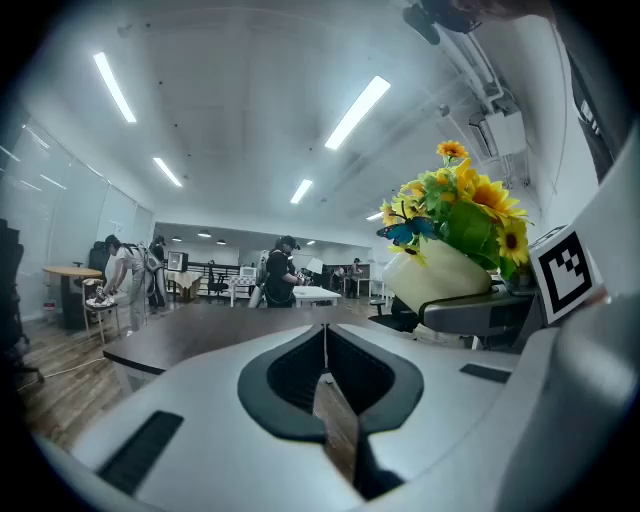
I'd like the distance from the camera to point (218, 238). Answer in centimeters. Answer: Around 537.7 cm.
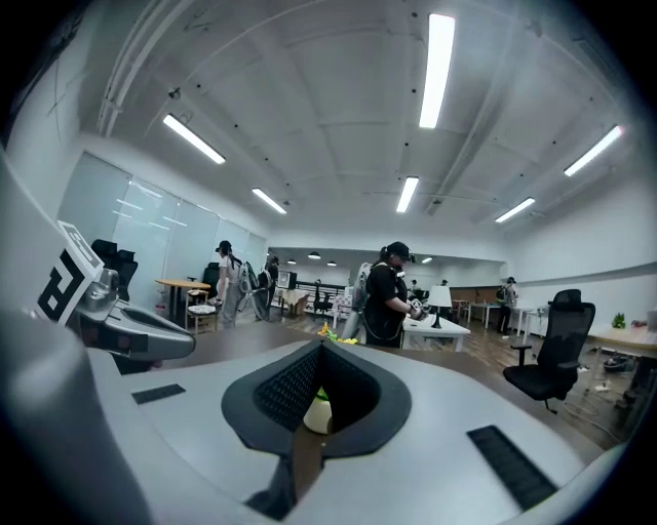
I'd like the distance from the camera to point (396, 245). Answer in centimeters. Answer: Around 125.4 cm.
